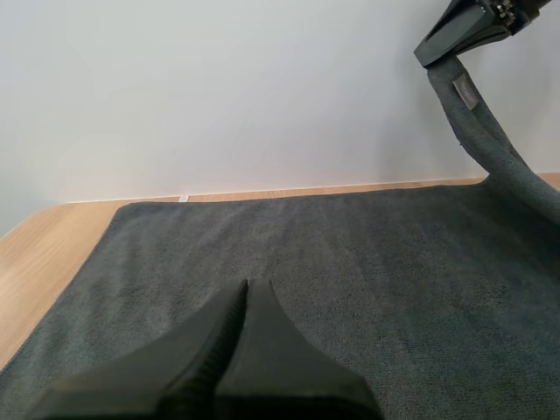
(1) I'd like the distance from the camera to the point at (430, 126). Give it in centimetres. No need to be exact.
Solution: I'd estimate 45 cm.
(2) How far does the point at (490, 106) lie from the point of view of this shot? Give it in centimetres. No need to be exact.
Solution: I'd say 44 cm.
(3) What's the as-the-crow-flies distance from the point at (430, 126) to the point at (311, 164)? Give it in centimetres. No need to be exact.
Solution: 17 cm
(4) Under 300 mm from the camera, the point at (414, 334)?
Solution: Yes.
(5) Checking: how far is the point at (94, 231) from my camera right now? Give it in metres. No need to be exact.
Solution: About 0.43 m from the camera.
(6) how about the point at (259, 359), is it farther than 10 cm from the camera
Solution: No.
